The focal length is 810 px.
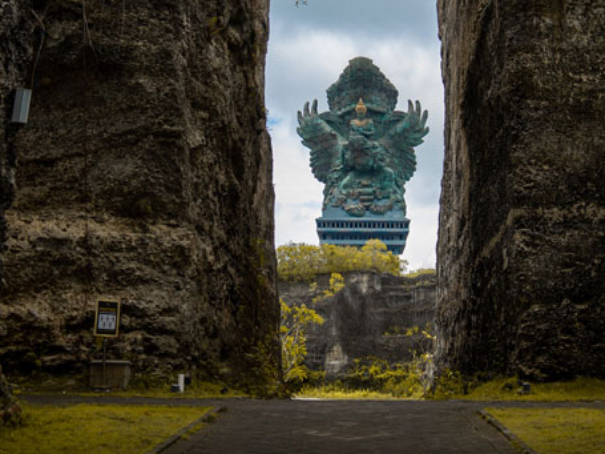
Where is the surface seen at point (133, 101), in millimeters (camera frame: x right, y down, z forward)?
(-2779, -2068, 13617)

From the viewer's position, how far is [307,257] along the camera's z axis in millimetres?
54307

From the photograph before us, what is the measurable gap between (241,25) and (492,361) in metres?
8.60

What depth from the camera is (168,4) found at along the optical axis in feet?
46.2

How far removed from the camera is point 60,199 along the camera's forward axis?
1350cm

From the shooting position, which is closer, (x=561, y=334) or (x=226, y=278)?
(x=561, y=334)

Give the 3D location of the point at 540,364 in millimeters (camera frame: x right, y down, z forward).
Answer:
(3737, 2153, 12558)

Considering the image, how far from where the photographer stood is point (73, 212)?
43.9 feet

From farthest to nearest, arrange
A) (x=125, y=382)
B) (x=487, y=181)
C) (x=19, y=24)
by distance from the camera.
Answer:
(x=487, y=181) → (x=125, y=382) → (x=19, y=24)

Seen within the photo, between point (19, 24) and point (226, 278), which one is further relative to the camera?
point (226, 278)

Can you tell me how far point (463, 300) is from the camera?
1796 cm

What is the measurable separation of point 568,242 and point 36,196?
866cm

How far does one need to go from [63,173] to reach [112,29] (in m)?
2.54

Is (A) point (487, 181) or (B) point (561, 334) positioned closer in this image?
(B) point (561, 334)

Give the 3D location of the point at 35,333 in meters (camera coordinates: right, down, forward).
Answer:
(-4.06, 1.62, 12.73)

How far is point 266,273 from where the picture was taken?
1905 cm

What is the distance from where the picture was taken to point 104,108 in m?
13.7

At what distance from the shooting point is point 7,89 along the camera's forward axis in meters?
7.82

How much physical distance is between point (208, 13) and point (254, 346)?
6667 millimetres

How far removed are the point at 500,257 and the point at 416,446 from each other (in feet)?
23.2

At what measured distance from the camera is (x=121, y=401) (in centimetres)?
1087

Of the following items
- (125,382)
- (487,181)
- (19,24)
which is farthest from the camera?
(487,181)

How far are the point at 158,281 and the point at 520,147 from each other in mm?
6352
